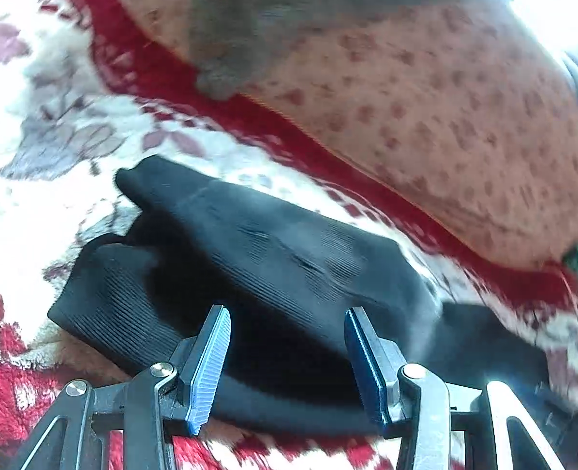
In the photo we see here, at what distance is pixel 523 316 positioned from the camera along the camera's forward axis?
1.646 ft

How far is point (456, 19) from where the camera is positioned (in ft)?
1.259

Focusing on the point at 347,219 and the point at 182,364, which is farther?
the point at 347,219

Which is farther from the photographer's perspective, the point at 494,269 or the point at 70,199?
the point at 494,269

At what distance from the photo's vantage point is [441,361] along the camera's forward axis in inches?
9.11

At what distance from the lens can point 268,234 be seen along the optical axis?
0.183 metres

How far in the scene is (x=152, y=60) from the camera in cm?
35.4

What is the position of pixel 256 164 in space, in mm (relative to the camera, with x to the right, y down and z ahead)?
(-36, -78, 319)

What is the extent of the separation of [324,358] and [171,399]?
11.2 cm

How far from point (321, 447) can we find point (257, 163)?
0.279 metres

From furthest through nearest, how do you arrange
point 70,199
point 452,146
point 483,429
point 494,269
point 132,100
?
point 494,269
point 452,146
point 132,100
point 70,199
point 483,429

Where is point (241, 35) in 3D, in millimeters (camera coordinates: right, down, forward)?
(-68, -290, 358)

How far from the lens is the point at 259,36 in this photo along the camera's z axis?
0.355 meters

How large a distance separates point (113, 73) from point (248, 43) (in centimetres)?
19.4

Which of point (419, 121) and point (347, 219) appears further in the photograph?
point (419, 121)

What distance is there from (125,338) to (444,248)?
48.6 centimetres

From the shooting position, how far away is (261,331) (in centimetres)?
16.2

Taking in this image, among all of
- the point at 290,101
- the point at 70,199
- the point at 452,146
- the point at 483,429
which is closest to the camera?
the point at 483,429

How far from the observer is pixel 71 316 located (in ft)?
0.377

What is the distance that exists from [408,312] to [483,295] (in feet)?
1.080

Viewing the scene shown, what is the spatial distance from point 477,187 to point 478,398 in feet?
1.847

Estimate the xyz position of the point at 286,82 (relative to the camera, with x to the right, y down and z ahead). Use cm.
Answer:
(-0.4, -23.8, 42.2)

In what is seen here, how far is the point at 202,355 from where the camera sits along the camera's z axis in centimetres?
8.0
